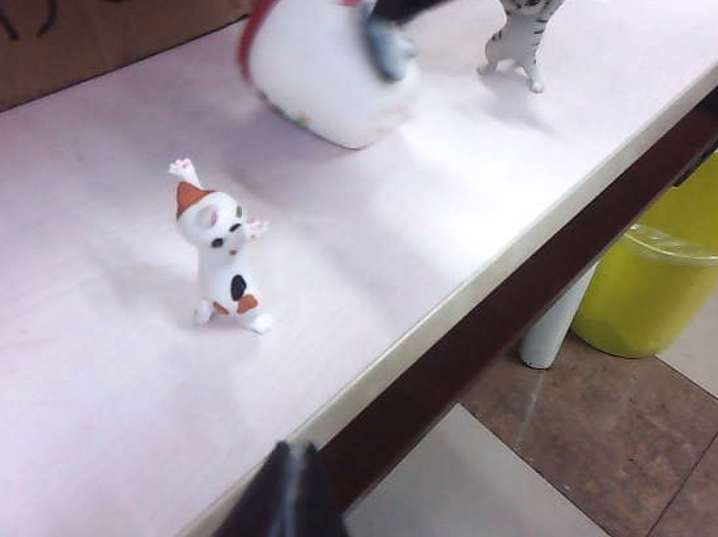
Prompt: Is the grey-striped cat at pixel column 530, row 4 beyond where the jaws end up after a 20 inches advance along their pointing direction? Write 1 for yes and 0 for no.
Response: 0

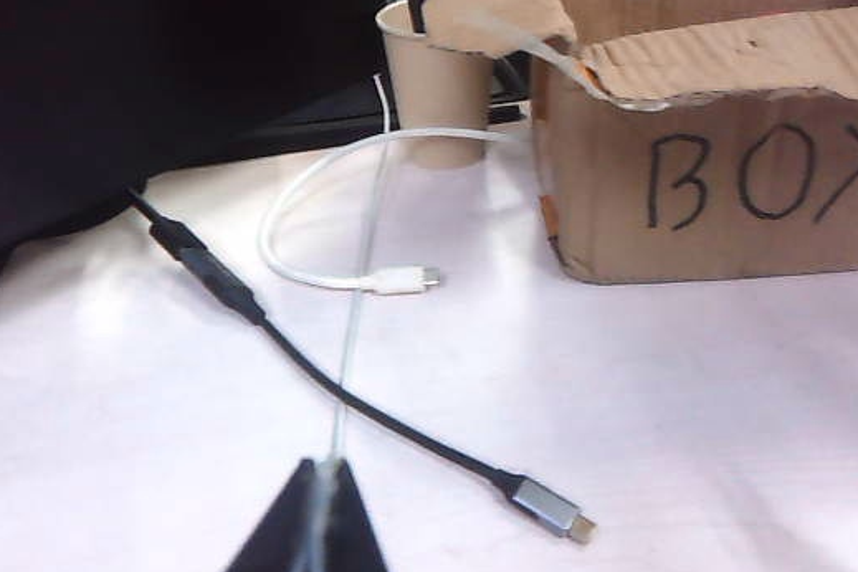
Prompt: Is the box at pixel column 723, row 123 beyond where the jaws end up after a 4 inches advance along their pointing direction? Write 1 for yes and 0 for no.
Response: 1

